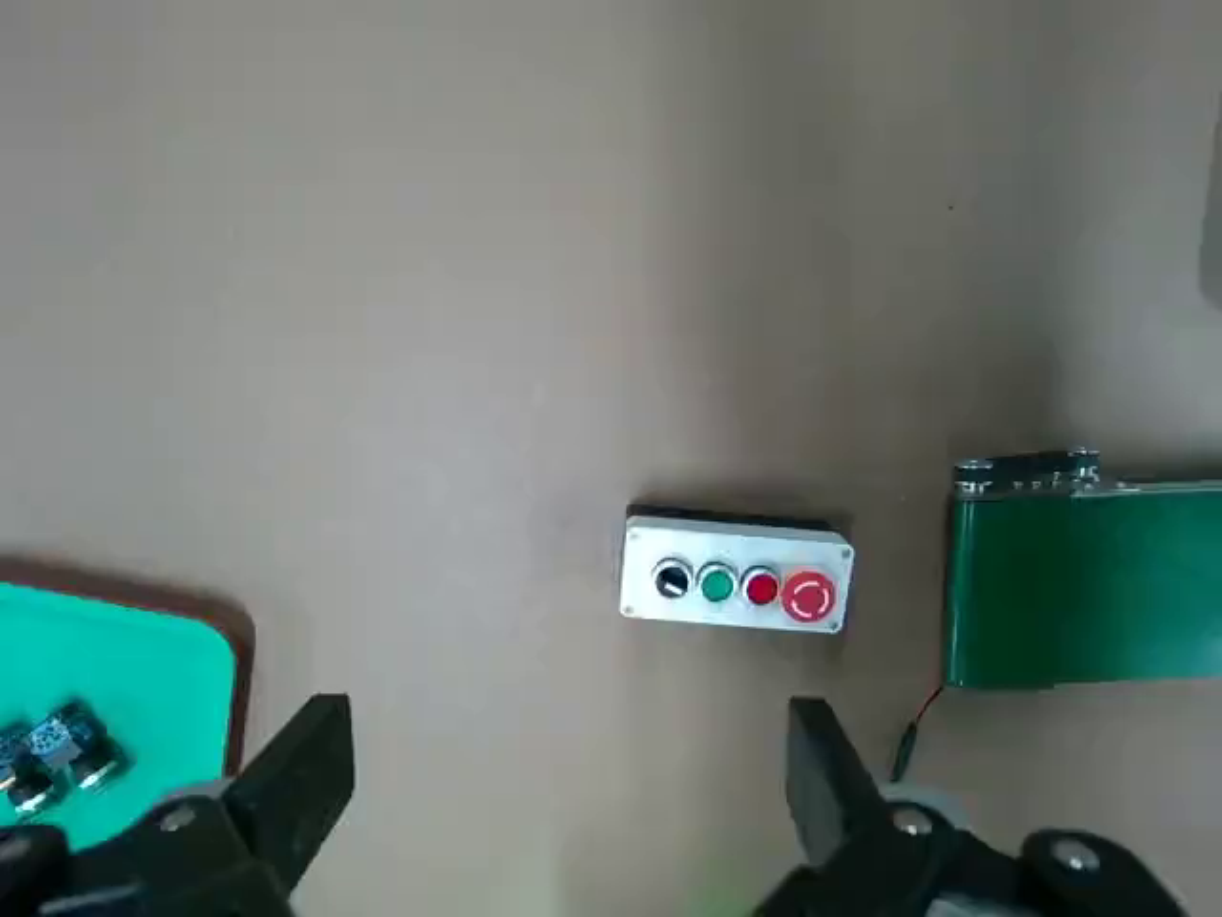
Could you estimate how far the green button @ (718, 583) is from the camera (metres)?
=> 0.543 m
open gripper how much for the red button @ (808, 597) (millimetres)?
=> 38 mm
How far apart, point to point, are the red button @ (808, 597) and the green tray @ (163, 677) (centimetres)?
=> 53.4 cm
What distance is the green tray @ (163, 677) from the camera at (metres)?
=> 0.620 m
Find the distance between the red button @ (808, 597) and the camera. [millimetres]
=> 535 mm
